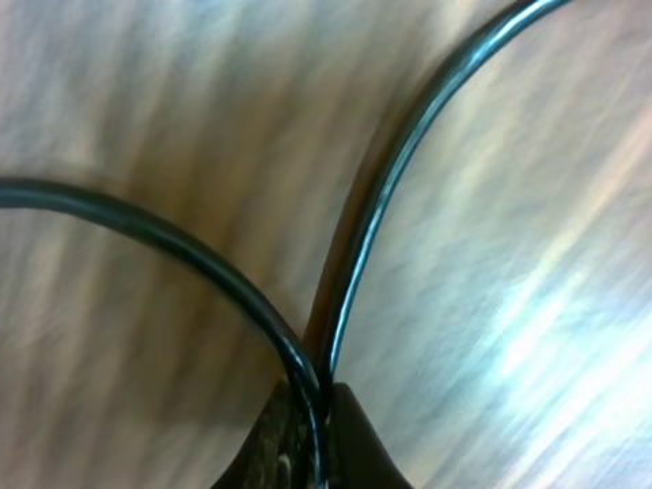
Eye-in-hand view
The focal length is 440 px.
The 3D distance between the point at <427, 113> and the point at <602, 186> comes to 1.7 inches.
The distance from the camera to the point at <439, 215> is 3.6 inches.
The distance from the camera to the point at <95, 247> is 3.3 inches.
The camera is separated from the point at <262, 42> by 3.0 inches.
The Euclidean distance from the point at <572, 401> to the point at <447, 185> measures 2.6 inches.
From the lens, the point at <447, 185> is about 3.5 inches away.
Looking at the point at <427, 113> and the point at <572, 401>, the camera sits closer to the point at <427, 113>.
